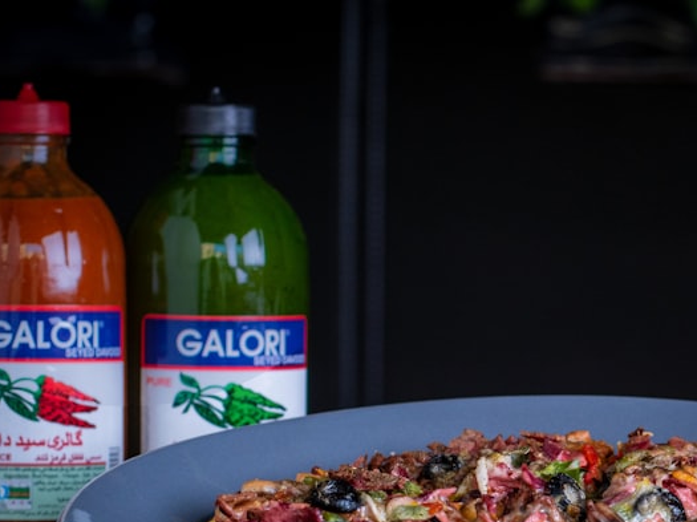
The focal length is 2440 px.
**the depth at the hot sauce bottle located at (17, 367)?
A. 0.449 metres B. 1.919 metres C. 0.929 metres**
C. 0.929 metres

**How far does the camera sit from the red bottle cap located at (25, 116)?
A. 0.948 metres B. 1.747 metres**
A. 0.948 metres

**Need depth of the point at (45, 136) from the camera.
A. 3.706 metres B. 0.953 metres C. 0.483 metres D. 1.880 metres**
B. 0.953 metres

